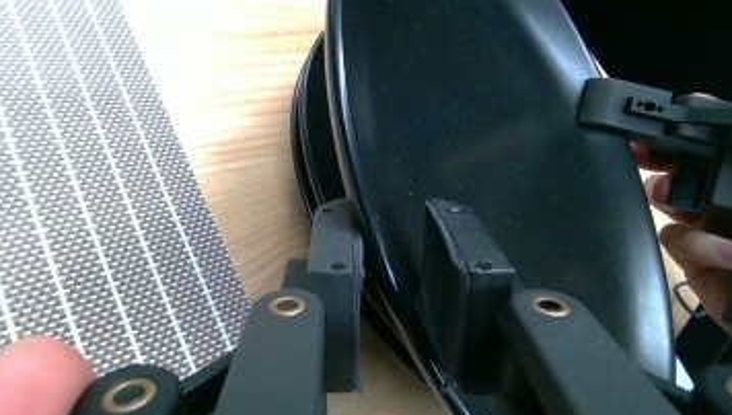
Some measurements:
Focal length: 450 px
What's the 3D distance the top plate at 492,138 to the surface at 266,290, in cm? Number only. 11.8
What's the 3D distance the surface at 171,237 to the surface at 200,155, in cm? Number only. 3.6
What's the 3D distance the surface at 235,263 to the surface at 255,99, in cm? Number only. 7.8
What's the 3D distance the surface at 120,340 to the surface at 278,83, in cm? Number only. 13.1
Which lies at the greater depth: the surface at 120,340 or the top plate at 492,138? top plate at 492,138
Figure out whether the surface at 255,99 or the surface at 266,290 is nearer the camera. surface at 266,290
Is the distance from the camera to the surface at 278,83 smaller than the distance from the camera to the surface at 200,155? Reply YES or NO. NO
Where along the depth axis is the surface at 171,237, counting from the camera, in cm? Number only. 14.7
